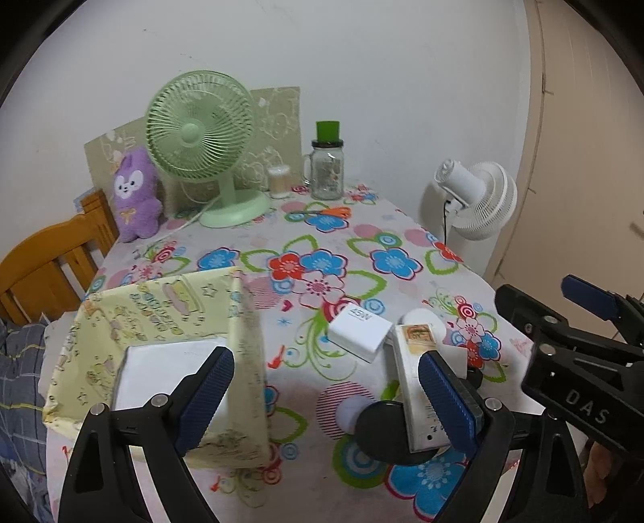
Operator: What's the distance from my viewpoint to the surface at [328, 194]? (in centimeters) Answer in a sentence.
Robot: From the lens, the surface at [328, 194] is about 54.7 centimeters away.
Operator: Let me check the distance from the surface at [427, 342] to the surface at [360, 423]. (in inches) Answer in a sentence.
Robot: The surface at [427, 342] and the surface at [360, 423] sit about 3.6 inches from each other.
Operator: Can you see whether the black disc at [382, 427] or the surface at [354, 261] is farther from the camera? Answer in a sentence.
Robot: Of the black disc at [382, 427] and the surface at [354, 261], the more distant from the viewpoint is the surface at [354, 261].
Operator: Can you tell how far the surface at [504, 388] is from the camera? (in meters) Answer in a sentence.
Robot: The camera sees the surface at [504, 388] at a depth of 0.202 meters.
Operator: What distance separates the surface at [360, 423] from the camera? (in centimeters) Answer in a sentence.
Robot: The distance from the camera to the surface at [360, 423] is 17.1 centimeters.
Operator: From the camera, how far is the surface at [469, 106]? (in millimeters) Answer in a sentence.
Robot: The distance between the lens and the surface at [469, 106] is 611 millimeters.
